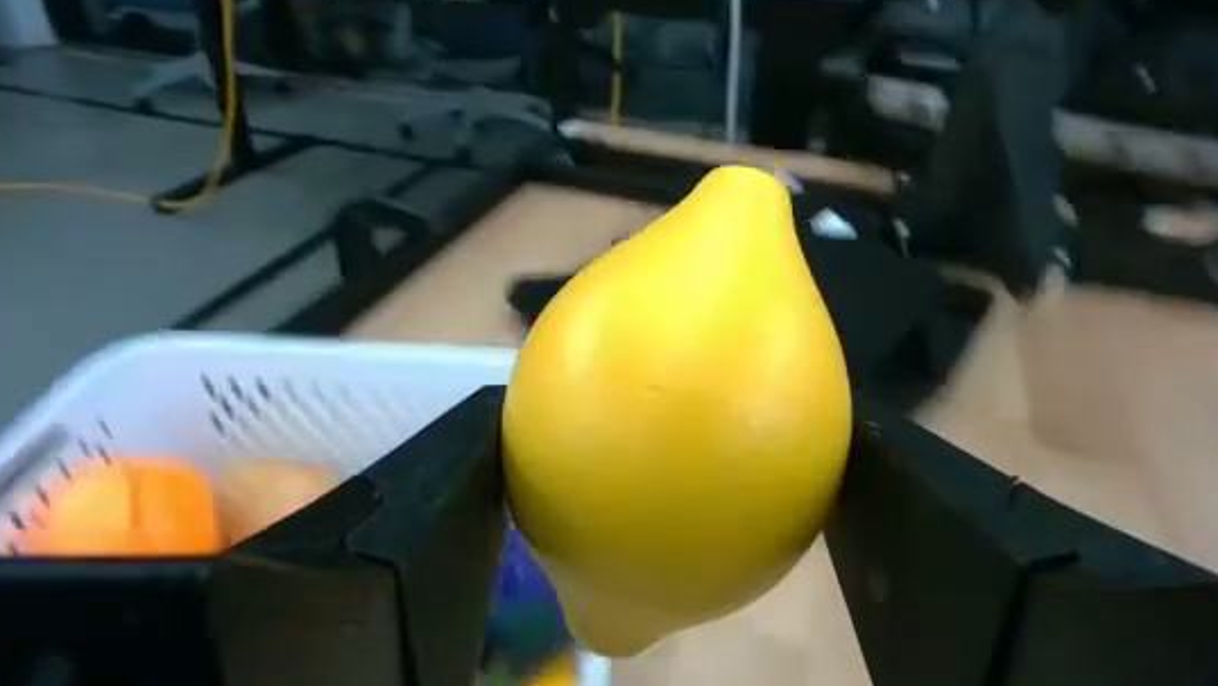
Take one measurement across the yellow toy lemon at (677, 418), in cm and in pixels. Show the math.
Actual span ≈ 4.2 cm
Endpoints: (607, 254), (755, 597)
Apparent span = √((755 - 607)² + (597 - 254)²) = 374 px
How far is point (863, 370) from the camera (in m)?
0.390
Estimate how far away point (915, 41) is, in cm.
24.4
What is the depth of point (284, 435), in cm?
29.7
